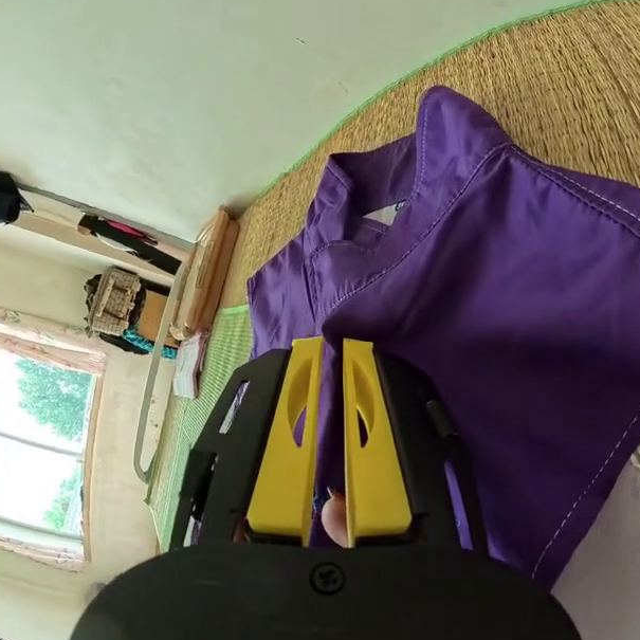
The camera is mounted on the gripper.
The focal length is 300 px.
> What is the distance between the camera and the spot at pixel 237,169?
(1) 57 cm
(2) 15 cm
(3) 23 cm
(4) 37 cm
1
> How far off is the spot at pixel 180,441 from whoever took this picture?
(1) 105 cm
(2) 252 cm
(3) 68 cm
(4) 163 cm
3
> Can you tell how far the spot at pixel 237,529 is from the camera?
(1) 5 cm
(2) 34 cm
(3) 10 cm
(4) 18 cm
1
